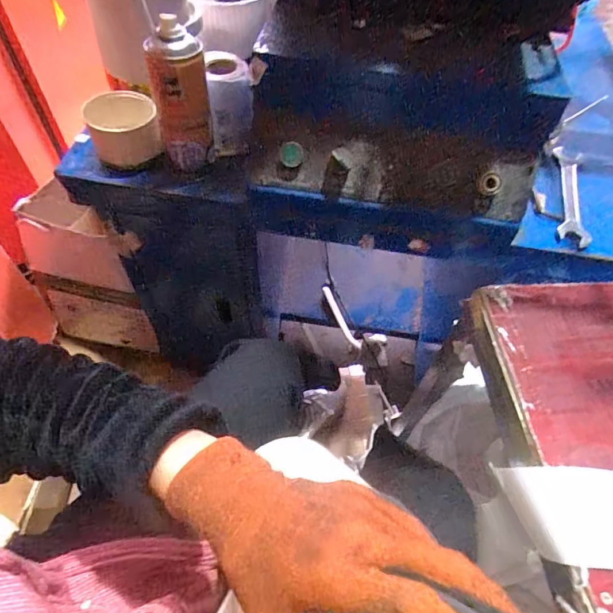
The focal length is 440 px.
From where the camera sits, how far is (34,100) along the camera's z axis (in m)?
1.099

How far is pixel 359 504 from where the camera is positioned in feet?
0.695

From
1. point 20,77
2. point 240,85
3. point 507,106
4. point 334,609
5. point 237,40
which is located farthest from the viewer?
point 20,77

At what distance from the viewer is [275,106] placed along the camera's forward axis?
22.43 inches

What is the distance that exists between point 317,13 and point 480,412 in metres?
0.533

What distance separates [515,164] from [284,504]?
0.471m

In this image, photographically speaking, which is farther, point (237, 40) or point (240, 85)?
point (237, 40)

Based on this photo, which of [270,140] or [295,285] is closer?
[270,140]

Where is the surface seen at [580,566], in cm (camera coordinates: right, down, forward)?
(21.3, 20.2, 33.0)

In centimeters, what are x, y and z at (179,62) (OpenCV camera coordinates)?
(-13.6, -26.2, 47.7)

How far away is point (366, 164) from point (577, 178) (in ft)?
1.133

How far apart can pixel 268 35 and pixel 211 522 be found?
0.486m

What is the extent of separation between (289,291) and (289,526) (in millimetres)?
890

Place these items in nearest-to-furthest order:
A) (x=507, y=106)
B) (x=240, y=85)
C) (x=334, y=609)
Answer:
1. (x=334, y=609)
2. (x=507, y=106)
3. (x=240, y=85)

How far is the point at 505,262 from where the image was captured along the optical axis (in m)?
0.587

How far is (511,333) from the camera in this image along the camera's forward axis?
0.450 m

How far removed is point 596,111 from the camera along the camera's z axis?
2.333ft

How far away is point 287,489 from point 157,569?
0.251m

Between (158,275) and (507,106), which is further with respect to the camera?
(158,275)

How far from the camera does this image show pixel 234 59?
57.0 cm

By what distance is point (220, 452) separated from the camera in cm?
23.7

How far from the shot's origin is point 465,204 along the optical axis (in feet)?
1.726

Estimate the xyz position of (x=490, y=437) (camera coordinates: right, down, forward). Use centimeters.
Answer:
(25.6, 18.2, 59.6)
